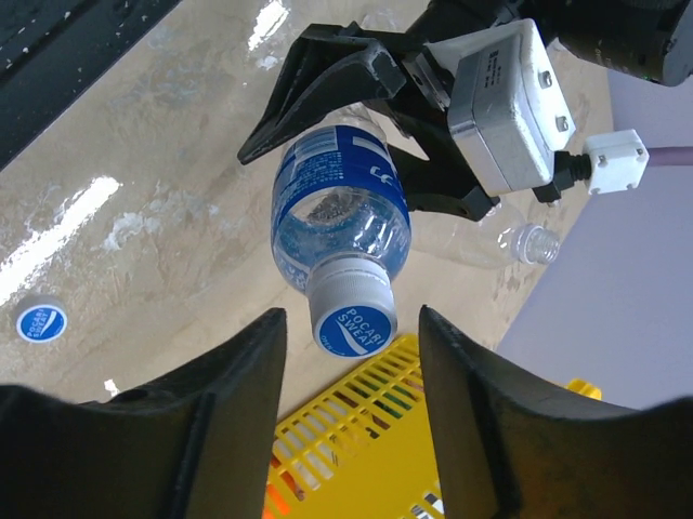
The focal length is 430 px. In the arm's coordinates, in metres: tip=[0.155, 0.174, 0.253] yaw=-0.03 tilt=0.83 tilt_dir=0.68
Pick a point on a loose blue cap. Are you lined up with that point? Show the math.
Loose blue cap: at (42, 322)
Where the gripper would land if it went straight down: (351, 317)
Offset right in the image ≈ -0.086 m
Offset up in the image ≈ -0.073 m
Image right, in the arm's axes = (cos(yaw), sin(yaw)) = (cos(-0.03), sin(-0.03)) = (1.000, -0.030)
Image up, in the arm's axes = (-sin(yaw), cos(yaw)) = (0.030, 1.000)
Move = offset right * image right + offset up * image up = -0.086 * (1.000, -0.030) + (-0.073) * (0.030, 1.000) = (-0.088, -0.070) m
Goal = tip + move = (0.155, 0.174) + (-0.088, -0.070) = (0.067, 0.104) m
Distance to move = sqrt((-0.088)^2 + (-0.070)^2) = 0.112 m
Lined up (within 0.02 m)? 0.112 >= 0.02, so no
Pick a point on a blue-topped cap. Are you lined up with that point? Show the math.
Blue-topped cap: at (352, 320)
Where the gripper would land if it went straight down: (351, 317)
Offset right in the image ≈ -0.003 m
Offset up in the image ≈ 0.001 m
Image right, in the arm's axes = (cos(yaw), sin(yaw)) = (cos(-0.03), sin(-0.03)) = (1.000, -0.030)
Image up, in the arm's axes = (-sin(yaw), cos(yaw)) = (0.030, 1.000)
Move = offset right * image right + offset up * image up = -0.003 * (1.000, -0.030) + 0.001 * (0.030, 1.000) = (-0.003, 0.001) m
Goal = tip + move = (0.155, 0.174) + (-0.003, 0.001) = (0.152, 0.175) m
Distance to move = sqrt((-0.003)^2 + 0.001^2) = 0.003 m
Lined up (within 0.02 m)? 0.003 < 0.02, so yes
